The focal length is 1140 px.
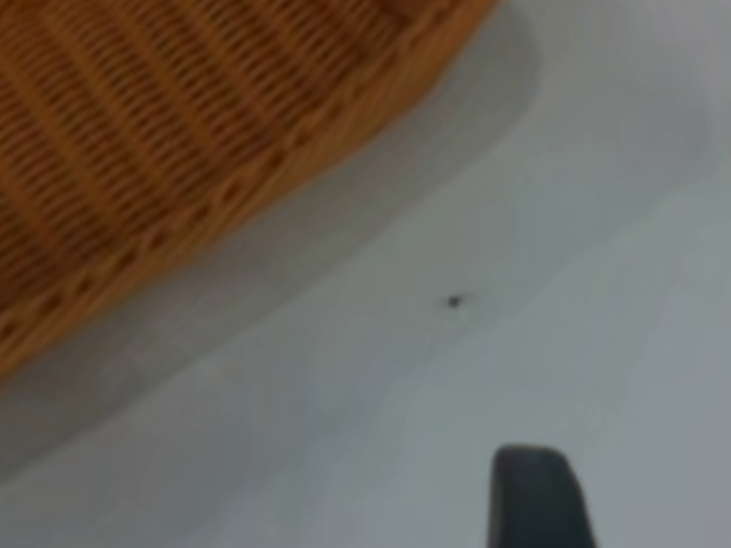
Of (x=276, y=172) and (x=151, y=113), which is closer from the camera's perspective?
(x=276, y=172)

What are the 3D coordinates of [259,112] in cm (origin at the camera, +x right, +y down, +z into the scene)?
(-4.0, -6.1, 42.6)

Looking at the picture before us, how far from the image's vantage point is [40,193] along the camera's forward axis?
1.414ft

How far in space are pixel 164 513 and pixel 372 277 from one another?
4.24 inches

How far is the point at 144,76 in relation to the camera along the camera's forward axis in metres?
0.440

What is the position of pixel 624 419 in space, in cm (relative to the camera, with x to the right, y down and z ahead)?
(8.3, 4.6, 37.3)

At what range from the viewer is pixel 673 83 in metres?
0.409

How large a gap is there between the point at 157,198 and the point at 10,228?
5.8 cm

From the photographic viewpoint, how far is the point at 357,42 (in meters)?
0.427

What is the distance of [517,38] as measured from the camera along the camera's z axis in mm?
426

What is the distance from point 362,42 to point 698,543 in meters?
0.209

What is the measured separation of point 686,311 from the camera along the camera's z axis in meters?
0.381

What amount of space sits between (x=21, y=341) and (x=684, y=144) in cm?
23.1

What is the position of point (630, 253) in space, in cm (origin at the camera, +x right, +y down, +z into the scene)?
(8.9, -0.7, 39.1)

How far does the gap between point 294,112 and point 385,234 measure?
5.8 centimetres

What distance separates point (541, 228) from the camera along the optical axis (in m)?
0.400

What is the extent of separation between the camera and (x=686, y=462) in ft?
1.199

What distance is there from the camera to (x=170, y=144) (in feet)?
1.404

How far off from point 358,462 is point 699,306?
4.84 inches
